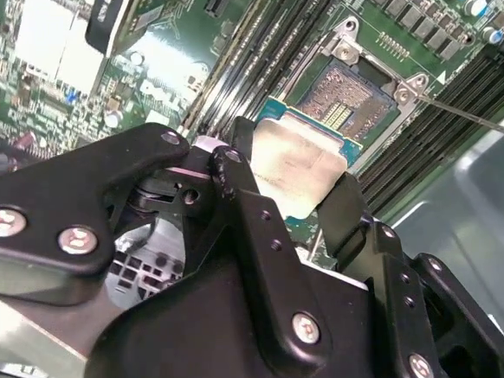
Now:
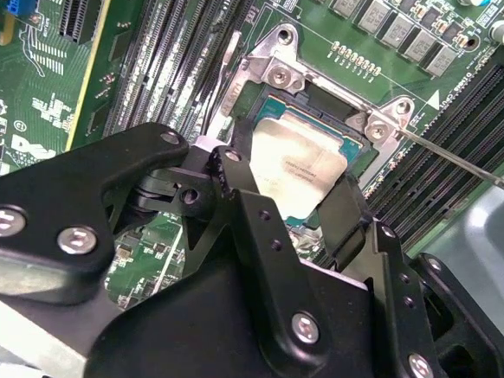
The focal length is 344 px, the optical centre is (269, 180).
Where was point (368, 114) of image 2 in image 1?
[397, 83]
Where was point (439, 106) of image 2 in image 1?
[444, 82]
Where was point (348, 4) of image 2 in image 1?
[395, 8]
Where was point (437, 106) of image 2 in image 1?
[443, 82]
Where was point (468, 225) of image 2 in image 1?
[456, 170]
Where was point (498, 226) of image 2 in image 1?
[477, 169]
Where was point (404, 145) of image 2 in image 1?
[419, 108]
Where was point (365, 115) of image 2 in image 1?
[396, 84]
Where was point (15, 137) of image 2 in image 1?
[145, 82]
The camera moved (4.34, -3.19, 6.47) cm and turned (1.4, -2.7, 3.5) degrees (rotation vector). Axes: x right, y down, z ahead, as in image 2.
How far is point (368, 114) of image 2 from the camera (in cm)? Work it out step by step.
Match in image 1: (397, 83)
Lens distortion: small
With the camera's turn undone = (397, 83) rotated by (-1.4, 2.7, -3.5) degrees = (409, 82)
Disparity in x = 409 - 368 = 41 px
Pixels from centre = 409 - 269 = 140 px
Depth = (focal length * move right - pixels from centre * move ahead) / disparity = (344 * 4.34 - 140 * 6.47) / 41 = (1492.96 - 905.8) / 41 = 587.16 / 41 = 14.3 cm
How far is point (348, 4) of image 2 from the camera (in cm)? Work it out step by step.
Match in image 1: (395, 8)
Lens distortion: small
With the camera's turn undone = (395, 8) rotated by (-1.4, 2.7, -3.5) degrees = (401, 8)
Disparity in x = 401 - 348 = 53 px
Pixels from centre = 401 - 269 = 132 px
Depth = (focal length * move right - pixels from centre * move ahead) / disparity = (344 * 4.34 - 132 * 6.47) / 53 = (1492.96 - 854.04) / 53 = 638.92 / 53 = 12.1 cm
